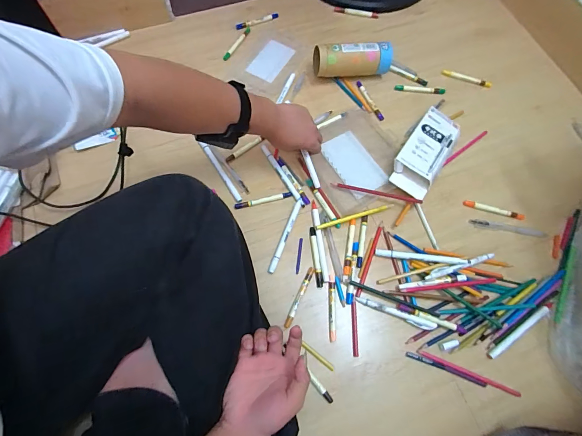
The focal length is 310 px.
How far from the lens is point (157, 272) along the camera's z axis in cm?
37.2

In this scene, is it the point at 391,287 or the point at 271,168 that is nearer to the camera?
the point at 391,287

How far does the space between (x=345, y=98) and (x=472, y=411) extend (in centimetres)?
60.8

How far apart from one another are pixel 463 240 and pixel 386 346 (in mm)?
239

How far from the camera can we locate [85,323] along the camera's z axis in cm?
35.4

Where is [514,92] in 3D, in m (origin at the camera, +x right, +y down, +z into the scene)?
(0.490, -0.275, 0.722)

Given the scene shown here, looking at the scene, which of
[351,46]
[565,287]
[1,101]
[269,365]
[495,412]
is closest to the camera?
[1,101]

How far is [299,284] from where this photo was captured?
0.54m

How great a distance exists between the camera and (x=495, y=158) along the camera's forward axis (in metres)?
0.65

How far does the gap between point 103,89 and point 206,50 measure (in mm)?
514

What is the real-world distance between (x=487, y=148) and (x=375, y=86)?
0.26m

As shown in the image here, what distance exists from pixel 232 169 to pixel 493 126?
54.8 centimetres

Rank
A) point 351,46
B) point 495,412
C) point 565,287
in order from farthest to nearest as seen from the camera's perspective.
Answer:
point 351,46
point 565,287
point 495,412

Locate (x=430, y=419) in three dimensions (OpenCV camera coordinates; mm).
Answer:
(208, 303, 474)

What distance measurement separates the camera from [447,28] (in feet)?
2.53

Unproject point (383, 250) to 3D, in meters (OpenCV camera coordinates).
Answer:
(0.162, 0.058, 0.561)

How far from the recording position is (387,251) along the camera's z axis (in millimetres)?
561

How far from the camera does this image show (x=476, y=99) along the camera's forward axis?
2.298ft

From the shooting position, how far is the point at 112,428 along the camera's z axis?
38.6 cm

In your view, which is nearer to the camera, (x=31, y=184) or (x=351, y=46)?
(x=31, y=184)

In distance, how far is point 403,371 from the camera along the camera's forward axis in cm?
49.5

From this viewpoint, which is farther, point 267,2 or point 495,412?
point 267,2

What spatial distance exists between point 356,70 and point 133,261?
583 mm
